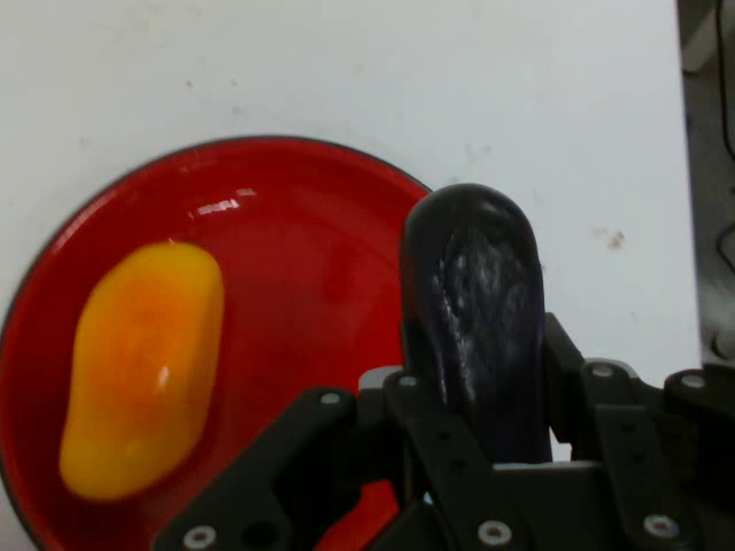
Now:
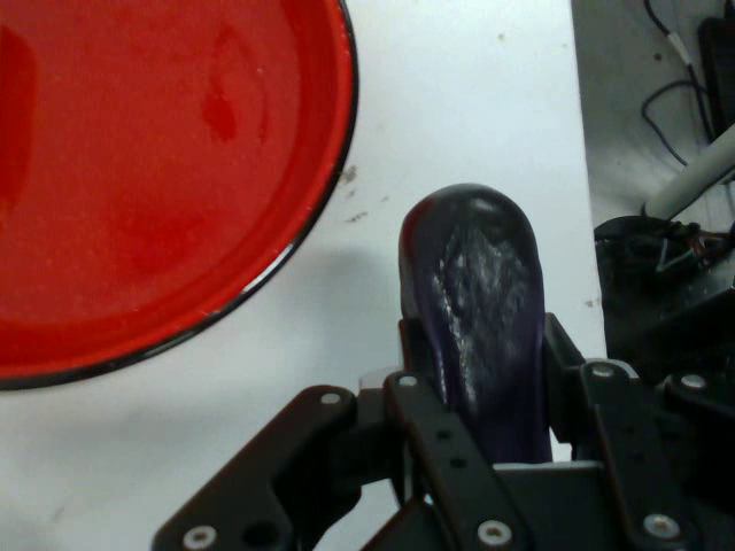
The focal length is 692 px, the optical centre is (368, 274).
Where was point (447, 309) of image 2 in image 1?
moved
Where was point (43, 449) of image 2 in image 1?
out of view
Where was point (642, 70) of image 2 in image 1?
[717, 202]
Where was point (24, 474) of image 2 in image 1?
out of view
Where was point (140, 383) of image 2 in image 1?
out of view
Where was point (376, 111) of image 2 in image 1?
hidden
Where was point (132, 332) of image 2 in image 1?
out of view
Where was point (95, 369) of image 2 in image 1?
out of view
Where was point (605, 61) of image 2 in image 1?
hidden
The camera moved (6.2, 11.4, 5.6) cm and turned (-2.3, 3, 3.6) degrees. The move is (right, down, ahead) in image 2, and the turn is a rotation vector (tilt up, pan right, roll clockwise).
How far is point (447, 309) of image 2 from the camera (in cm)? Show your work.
Same point in image 1: it moved, so can't triangulate
Estimated depth ≈ 18.0 cm
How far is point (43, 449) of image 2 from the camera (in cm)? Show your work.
Same point in image 1: out of view, so can't triangulate
Estimated depth ≈ 25.7 cm
